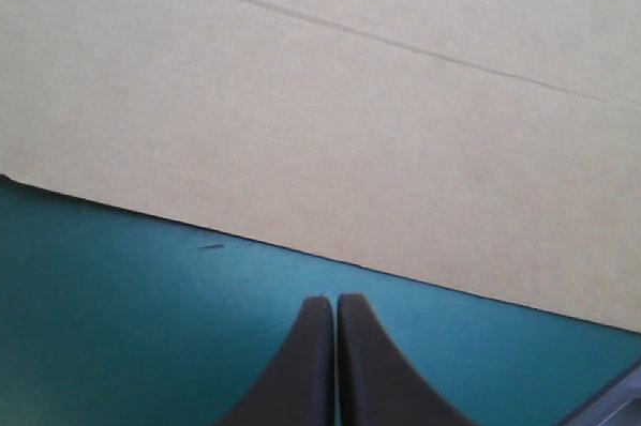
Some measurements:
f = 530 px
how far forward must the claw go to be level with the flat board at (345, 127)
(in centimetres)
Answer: 11.8
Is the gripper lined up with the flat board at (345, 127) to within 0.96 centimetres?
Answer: No.
